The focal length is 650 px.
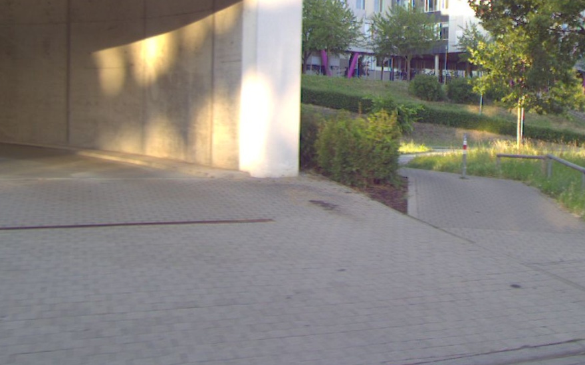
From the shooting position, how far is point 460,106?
5754 centimetres

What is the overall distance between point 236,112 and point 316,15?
59561 millimetres

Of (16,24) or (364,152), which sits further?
(16,24)

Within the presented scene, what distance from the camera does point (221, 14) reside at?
44.3 ft

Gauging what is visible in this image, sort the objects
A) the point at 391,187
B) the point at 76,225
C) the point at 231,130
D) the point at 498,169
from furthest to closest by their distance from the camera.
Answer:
1. the point at 498,169
2. the point at 231,130
3. the point at 391,187
4. the point at 76,225

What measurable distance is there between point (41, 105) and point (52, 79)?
72 centimetres

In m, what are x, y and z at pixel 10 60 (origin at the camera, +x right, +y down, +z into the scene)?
(-7.05, -3.01, 17.60)

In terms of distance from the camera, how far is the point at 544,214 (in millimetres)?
9556

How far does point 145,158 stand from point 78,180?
3.06 m

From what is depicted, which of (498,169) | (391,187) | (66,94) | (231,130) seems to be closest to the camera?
(391,187)

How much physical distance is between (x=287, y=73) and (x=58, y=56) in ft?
22.9

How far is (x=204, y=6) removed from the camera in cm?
1383

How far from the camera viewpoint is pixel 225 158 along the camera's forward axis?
1364 cm

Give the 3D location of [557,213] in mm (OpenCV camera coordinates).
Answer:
(4108, 469, 9745)

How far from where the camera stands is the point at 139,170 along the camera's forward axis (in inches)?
498

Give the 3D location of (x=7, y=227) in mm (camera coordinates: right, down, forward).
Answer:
(-3194, 475, 8014)

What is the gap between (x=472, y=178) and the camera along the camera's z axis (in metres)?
13.3

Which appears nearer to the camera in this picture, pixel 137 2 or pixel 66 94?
pixel 137 2

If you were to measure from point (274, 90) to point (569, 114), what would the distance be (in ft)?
207

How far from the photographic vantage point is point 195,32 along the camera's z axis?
14.2 m

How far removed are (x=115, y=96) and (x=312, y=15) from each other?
54708 mm

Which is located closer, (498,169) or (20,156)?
(20,156)

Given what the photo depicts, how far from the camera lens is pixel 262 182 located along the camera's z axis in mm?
11574
